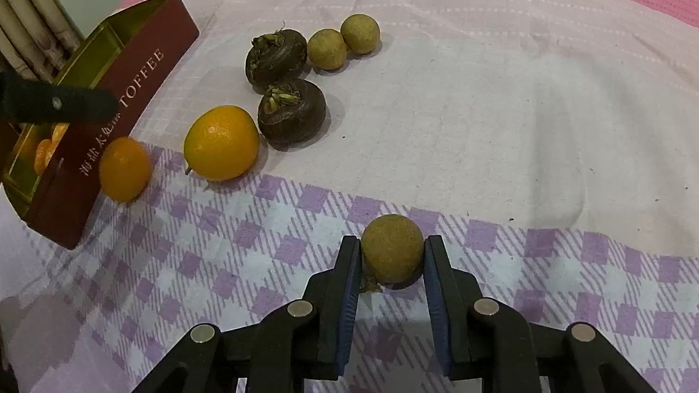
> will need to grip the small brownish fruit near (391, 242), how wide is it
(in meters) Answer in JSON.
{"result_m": 0.022}
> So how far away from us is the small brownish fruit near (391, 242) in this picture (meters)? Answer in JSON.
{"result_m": 0.109}
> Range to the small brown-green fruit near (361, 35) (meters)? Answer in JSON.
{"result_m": 0.182}
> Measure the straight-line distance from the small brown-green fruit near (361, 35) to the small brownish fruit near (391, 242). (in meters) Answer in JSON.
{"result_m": 0.128}
